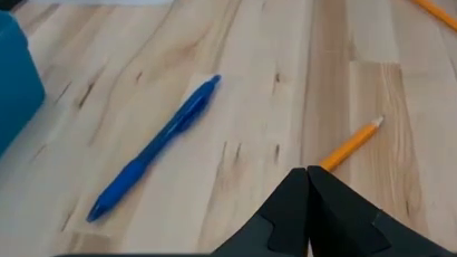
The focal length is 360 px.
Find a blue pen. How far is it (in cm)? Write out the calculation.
Position in the image: (190, 112)
Edge pixels: (87, 221), (220, 79)
Apparent size = √((220 − 87)² + (221 − 79)²) = 195 px
Physical size ≈ 14.2 cm
Depth = focal length × physical size ÷ apparent size = 360 × 14.2 ÷ 195 = 26.2 cm
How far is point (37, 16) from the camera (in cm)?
37.2
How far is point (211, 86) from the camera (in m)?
0.284
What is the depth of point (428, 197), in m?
0.222
